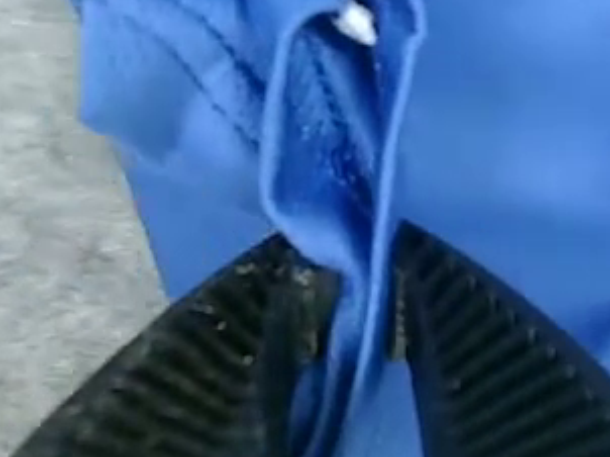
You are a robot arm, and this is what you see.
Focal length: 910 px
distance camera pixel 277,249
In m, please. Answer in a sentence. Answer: The camera sees pixel 277,249 at a depth of 0.130 metres.
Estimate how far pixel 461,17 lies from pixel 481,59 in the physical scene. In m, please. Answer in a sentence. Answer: Measured point to point, pixel 481,59 and pixel 461,17 are 0.009 metres apart.
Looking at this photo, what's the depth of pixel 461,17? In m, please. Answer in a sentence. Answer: The distance from the camera to pixel 461,17 comes out to 0.153 metres.
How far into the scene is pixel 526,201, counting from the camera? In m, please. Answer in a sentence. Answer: Pixel 526,201 sits 0.168 metres from the camera.
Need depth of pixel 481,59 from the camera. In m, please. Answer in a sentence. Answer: Pixel 481,59 sits 0.156 metres from the camera.
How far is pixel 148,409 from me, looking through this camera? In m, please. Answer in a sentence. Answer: In camera coordinates, pixel 148,409 has a depth of 0.097 metres.
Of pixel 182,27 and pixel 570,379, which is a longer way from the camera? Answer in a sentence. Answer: Seen from the camera, of pixel 182,27 and pixel 570,379 the further one is pixel 182,27.
